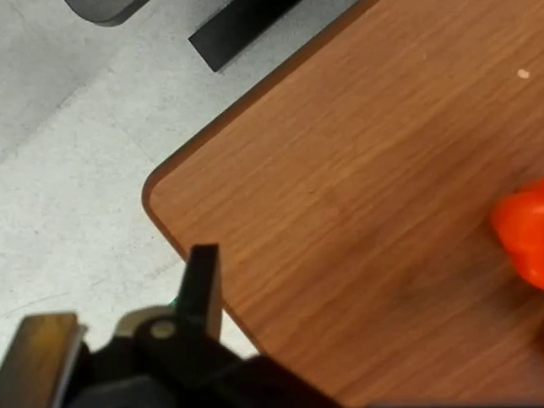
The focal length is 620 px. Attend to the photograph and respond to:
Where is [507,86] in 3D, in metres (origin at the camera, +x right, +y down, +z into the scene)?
(0.115, -0.057, 0.300)

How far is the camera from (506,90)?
0.30 m

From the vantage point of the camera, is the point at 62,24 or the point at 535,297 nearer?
the point at 535,297

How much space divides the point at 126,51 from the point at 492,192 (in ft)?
2.74

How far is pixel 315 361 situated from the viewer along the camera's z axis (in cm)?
32.3

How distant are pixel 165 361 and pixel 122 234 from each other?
985 millimetres

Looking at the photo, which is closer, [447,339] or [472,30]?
[472,30]

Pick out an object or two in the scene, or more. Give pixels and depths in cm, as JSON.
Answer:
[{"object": "pepper", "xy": [538, 227], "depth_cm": 24.8}]

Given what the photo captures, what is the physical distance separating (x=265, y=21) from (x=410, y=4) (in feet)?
2.40

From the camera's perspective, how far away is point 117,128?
1.04 meters

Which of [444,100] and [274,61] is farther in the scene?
[274,61]

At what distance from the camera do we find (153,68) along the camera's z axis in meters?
1.03

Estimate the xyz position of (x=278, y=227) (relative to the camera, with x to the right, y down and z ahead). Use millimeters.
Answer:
(3, 12, 316)

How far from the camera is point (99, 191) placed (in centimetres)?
105.4

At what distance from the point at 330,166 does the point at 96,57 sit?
32.13 inches

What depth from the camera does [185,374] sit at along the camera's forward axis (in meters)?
0.10

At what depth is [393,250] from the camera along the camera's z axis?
1.029ft

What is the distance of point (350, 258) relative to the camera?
0.32 m
